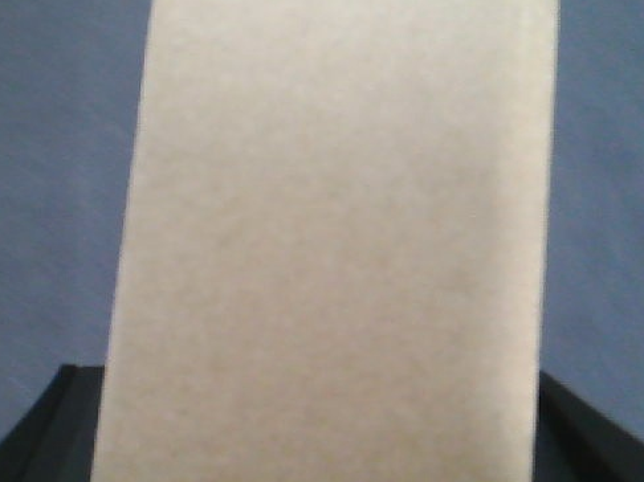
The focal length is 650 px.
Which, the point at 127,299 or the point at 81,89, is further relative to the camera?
the point at 81,89

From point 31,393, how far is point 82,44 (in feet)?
0.605

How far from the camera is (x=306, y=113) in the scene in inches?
3.01

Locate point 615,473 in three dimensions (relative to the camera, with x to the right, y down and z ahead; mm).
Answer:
(33, 26, 77)

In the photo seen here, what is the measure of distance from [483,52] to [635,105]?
40.9 centimetres

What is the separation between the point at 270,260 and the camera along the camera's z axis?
76 mm

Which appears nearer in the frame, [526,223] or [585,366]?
[526,223]

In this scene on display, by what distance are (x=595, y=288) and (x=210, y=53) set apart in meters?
0.362

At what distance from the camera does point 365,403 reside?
2.95 inches

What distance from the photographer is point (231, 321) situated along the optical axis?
0.076 metres

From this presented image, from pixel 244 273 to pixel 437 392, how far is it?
0.084 ft

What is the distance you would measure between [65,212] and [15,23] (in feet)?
0.358

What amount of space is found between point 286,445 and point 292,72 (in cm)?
4.3

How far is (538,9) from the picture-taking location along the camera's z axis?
0.080 metres

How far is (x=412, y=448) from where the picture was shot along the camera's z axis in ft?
0.244

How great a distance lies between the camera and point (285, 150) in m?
0.076

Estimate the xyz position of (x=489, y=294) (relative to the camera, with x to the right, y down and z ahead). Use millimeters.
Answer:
(19, 6, 76)

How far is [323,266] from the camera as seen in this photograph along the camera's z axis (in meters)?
0.076

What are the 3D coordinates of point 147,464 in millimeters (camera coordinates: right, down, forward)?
(-20, 25, 74)

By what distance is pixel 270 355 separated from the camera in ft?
0.246
